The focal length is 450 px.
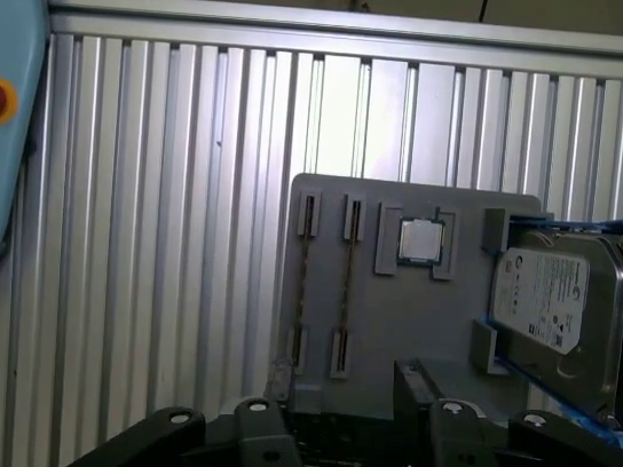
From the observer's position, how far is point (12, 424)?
1.255 feet

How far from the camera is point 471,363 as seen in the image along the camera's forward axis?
1.235 feet

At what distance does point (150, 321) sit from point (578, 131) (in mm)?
394

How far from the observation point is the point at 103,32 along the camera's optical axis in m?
0.368

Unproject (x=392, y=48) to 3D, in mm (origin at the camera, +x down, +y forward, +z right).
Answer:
(-153, 371, 67)

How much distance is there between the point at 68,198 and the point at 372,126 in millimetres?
263

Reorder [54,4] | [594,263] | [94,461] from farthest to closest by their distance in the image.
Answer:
[54,4], [594,263], [94,461]

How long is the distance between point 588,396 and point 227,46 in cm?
35.3

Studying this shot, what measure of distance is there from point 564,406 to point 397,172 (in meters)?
0.205

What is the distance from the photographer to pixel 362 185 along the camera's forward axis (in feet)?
1.212

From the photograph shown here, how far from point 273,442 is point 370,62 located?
0.342 m

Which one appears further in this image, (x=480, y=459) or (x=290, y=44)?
(x=290, y=44)

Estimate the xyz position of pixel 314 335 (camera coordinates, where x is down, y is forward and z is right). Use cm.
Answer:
(8.4, 37.3, 0.2)

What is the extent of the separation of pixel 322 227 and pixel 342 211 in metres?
0.021

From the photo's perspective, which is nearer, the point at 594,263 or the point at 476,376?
the point at 594,263

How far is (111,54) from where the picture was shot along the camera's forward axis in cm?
36.9

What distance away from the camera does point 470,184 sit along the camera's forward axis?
0.377m

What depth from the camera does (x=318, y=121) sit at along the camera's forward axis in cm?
37.4

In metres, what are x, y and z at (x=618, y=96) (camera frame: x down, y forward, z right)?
(-0.115, 0.375, 0.259)

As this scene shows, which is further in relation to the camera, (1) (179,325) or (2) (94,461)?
(1) (179,325)

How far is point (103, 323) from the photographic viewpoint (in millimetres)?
378

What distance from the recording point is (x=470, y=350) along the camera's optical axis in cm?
37.5

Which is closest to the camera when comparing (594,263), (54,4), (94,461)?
(94,461)
